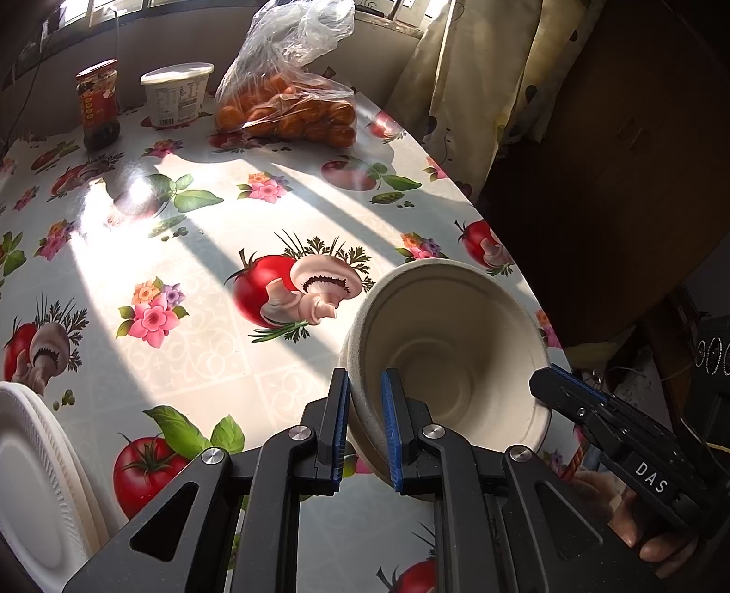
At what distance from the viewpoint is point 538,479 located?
2.01 inches

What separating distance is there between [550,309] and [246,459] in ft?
3.491

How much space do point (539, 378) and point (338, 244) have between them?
0.635ft

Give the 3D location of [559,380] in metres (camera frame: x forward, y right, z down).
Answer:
(0.130, 0.111, 0.047)

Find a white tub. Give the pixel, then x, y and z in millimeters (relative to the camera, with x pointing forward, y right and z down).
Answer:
(178,94), at (256, -260, -286)

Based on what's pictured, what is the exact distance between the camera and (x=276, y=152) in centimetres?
31.2

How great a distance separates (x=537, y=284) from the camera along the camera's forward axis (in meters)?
0.887

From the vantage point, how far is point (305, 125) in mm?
324

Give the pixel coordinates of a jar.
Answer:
(97, 104)

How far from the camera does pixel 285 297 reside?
0.204m

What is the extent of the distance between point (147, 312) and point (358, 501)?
191mm

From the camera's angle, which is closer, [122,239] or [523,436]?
[523,436]

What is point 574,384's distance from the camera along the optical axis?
12.4 centimetres

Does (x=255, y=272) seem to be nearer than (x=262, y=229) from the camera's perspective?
Yes

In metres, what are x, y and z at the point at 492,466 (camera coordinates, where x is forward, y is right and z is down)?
(0.065, 0.037, 0.048)

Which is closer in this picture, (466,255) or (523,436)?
(523,436)

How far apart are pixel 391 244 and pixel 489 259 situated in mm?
127

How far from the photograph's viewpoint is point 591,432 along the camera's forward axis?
10.1cm

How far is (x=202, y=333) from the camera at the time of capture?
6.63 inches

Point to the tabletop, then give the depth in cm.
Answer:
(189, 337), 16.3 cm
